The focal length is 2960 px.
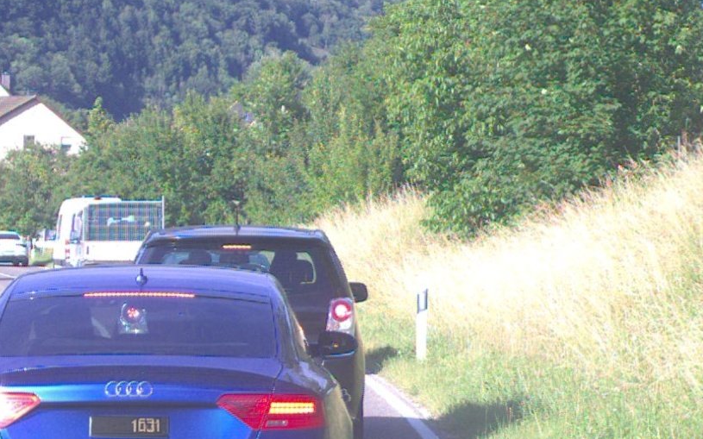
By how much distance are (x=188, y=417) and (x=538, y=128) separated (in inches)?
1841

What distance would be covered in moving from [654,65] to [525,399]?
31.8 m

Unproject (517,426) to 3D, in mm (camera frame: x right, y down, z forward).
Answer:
(1242, 1533, 22028)

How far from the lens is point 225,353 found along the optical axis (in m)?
11.6

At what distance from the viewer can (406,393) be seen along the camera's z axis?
1147 inches

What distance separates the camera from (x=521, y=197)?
63.5 metres

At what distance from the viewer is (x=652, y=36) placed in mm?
56039

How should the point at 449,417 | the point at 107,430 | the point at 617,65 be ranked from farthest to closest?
the point at 617,65 → the point at 449,417 → the point at 107,430

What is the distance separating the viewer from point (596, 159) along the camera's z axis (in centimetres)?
5629

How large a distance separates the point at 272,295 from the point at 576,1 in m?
44.5

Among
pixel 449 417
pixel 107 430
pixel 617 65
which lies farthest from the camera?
pixel 617 65

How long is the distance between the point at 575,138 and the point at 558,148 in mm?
446

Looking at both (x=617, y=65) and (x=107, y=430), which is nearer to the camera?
(x=107, y=430)

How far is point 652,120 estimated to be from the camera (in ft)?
185

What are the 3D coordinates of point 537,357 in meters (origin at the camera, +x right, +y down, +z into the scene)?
(1.87, 1.37, 29.56)

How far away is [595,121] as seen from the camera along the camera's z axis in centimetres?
5938

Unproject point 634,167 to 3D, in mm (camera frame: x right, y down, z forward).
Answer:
(5395, -982, 56339)

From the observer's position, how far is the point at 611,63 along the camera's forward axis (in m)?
54.7

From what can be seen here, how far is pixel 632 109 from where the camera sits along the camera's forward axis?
2181 inches

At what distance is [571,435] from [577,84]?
3578 centimetres

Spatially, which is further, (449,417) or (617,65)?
(617,65)

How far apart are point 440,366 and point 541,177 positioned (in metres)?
23.5
